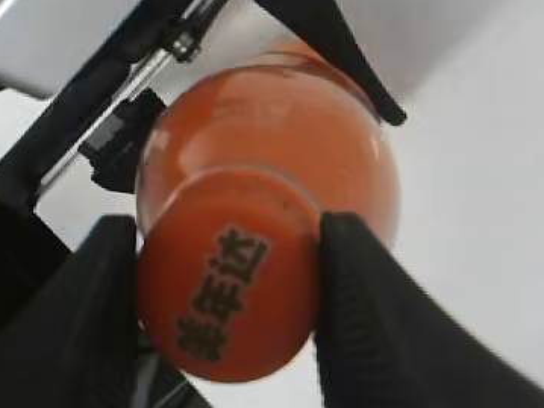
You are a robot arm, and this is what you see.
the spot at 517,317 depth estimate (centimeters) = 35
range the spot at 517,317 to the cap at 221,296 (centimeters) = 27
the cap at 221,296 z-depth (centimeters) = 11
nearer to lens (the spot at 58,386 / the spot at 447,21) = spot at 58,386
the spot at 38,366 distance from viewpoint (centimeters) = 8
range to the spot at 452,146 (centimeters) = 34
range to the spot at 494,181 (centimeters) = 34
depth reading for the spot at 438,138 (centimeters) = 34
